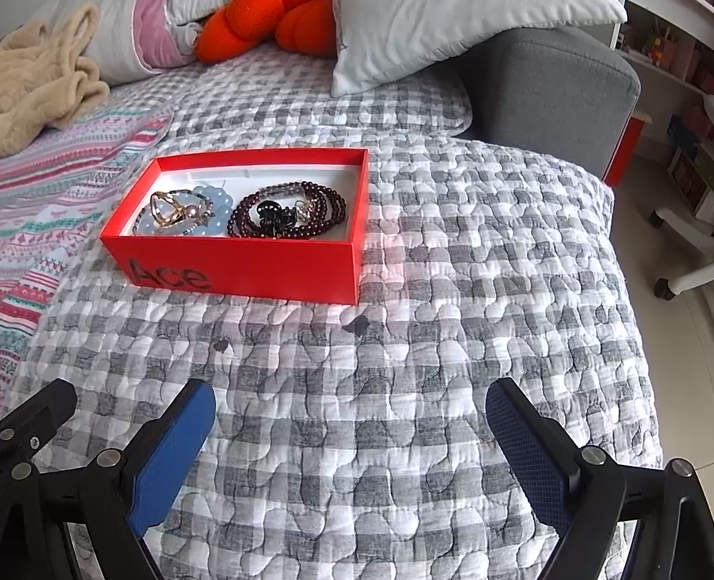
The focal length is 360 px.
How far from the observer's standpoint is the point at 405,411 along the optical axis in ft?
0.61

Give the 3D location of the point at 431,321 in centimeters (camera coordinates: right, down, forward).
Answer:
(4.7, 2.0, 22.0)

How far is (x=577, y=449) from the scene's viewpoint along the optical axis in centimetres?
6.9

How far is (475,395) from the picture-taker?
0.623 feet

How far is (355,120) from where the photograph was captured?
0.41m

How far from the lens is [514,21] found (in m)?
0.28

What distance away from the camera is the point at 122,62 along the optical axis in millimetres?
596

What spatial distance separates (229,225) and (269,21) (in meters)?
0.62

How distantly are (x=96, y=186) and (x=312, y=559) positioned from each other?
0.54 m

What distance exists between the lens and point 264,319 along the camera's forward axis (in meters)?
0.23

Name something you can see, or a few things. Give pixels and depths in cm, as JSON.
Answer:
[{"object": "bed", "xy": [422, 414], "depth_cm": 18.4}, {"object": "orange plush", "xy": [271, 18], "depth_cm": 55.5}]

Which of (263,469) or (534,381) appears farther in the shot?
(534,381)

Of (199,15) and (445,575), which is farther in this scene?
(199,15)

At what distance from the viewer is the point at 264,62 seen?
0.59m

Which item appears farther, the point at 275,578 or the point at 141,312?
the point at 141,312

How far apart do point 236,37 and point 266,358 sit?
0.71 meters

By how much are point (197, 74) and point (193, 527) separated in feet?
3.01

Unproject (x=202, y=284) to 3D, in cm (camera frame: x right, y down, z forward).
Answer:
(-10.7, -0.4, 23.2)
